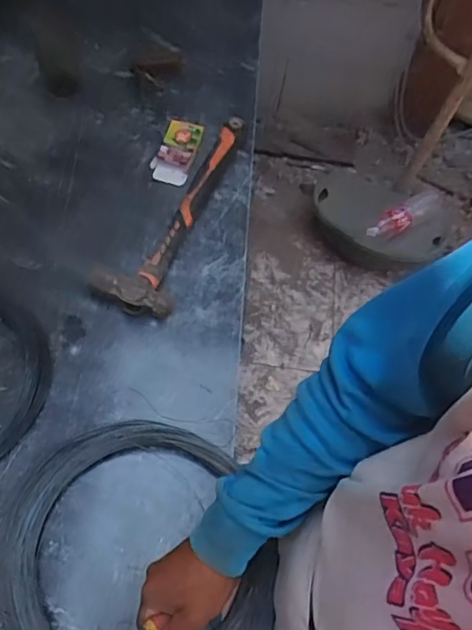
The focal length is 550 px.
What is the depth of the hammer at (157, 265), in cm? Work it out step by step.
Edges: (233, 117), (151, 317)
Actual size parallel to the image plane ~ 31.5 cm
Apparent size = sqrt((233 - 151)**2 + (317 - 117)**2) = 216 px
Distance from the camera = focal length * actual size / apparent size = 550 * 31.5 / 216 = 80.2 cm
